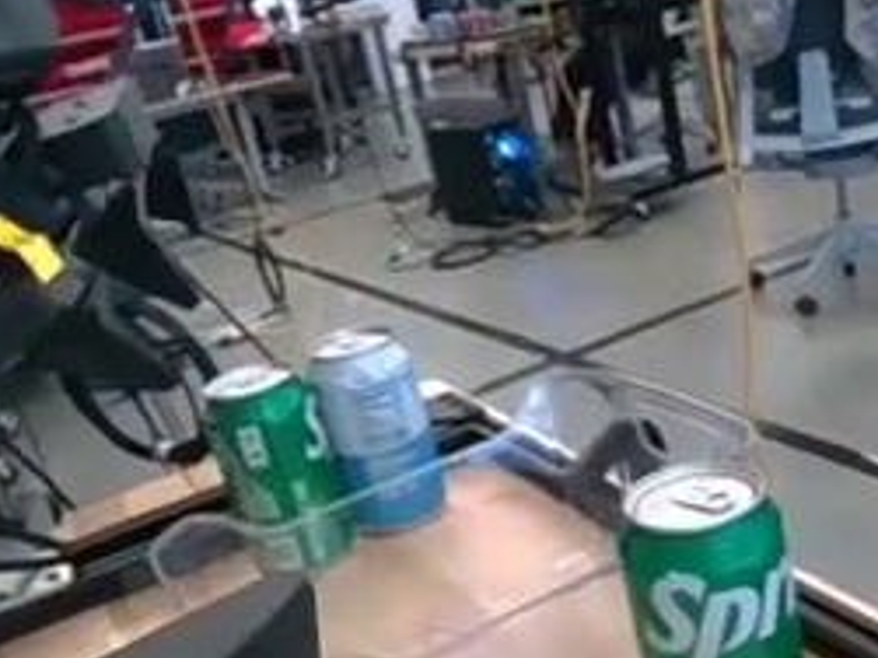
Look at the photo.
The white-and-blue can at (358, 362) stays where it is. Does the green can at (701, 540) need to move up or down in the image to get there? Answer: up
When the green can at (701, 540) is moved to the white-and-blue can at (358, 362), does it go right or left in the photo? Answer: left
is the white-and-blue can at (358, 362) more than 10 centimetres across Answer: No
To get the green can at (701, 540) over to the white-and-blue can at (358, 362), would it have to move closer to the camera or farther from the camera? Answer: farther
